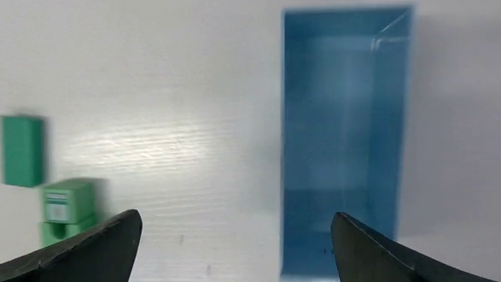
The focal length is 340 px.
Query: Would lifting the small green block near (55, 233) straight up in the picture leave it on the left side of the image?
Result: Yes
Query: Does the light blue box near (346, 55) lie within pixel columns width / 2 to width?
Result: Yes
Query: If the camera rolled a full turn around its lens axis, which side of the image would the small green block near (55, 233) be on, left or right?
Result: Left
